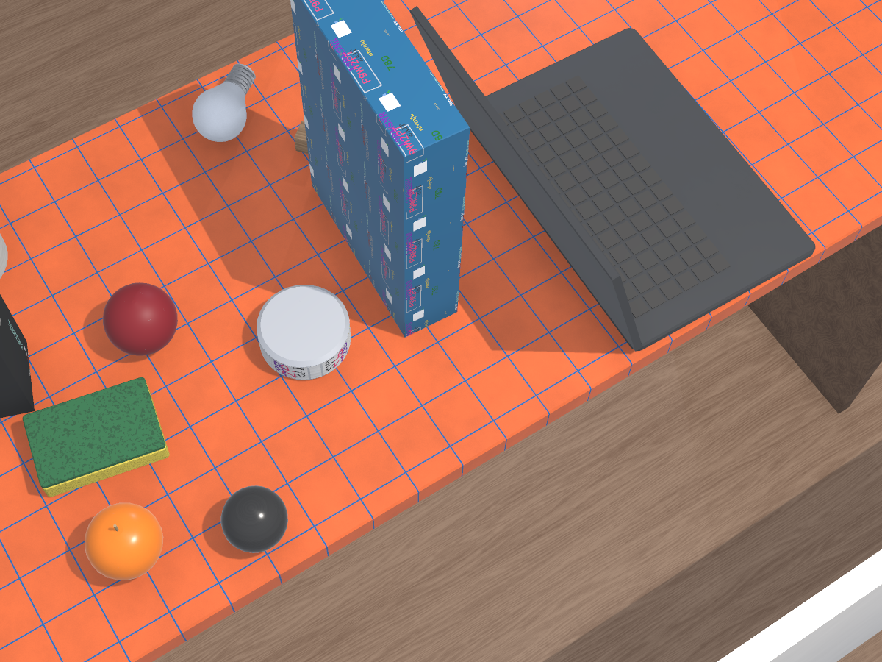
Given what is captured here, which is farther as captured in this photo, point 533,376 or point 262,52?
point 262,52

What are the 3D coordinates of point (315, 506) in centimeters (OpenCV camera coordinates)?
(-11.0, 15.4, 118.3)

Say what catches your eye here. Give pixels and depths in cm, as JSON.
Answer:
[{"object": "can", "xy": [303, 332], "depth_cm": 122.1}]

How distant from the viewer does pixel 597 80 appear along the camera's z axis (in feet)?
4.550

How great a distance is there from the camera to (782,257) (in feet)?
4.247

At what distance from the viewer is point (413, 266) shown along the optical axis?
3.770ft

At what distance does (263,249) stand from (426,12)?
1.098 ft

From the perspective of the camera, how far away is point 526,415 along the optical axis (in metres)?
1.226

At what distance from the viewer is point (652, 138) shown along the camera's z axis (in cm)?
135.5

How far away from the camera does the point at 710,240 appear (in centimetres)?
130.2

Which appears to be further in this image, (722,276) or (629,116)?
(629,116)

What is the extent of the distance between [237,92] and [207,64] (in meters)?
1.009

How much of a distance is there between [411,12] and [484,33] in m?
0.252

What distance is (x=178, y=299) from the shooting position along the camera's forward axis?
1.273 metres

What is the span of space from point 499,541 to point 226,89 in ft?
2.809

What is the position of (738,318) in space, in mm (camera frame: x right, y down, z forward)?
(464, -19, 2097)

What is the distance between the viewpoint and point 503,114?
1.365 meters

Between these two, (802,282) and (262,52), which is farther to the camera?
(802,282)
